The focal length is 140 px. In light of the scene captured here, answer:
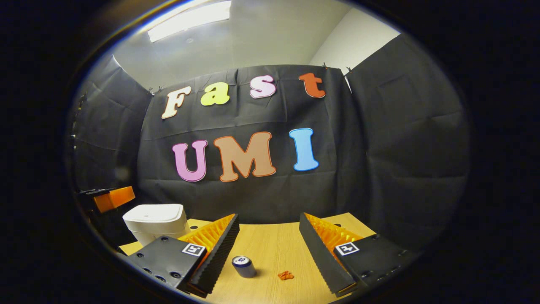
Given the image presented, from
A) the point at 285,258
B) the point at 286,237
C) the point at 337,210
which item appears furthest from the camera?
the point at 337,210

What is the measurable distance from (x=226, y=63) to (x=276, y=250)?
75.98 inches

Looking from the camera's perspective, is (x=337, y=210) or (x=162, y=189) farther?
(x=337, y=210)

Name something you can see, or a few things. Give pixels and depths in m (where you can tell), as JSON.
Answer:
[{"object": "crumpled paper", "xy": [285, 275]}, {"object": "pop can", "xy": [244, 266], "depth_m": 0.311}]

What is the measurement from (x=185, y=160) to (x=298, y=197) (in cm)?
80.7

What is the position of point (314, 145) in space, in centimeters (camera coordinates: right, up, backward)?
(32.9, 14.7, -89.9)

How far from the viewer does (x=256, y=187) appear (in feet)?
2.836

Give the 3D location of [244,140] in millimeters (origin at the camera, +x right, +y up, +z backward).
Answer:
(-139, 173, -858)

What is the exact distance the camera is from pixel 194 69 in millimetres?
1065

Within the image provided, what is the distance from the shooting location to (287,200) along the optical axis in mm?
869

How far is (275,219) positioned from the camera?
863mm

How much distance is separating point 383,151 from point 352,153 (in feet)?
0.880

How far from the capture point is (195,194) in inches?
32.69

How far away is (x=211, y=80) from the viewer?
0.863 metres

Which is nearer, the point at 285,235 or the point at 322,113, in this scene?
the point at 285,235

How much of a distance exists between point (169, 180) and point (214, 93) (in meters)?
0.786

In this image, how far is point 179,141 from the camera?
0.820 metres

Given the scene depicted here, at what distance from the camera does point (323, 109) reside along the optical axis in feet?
3.015
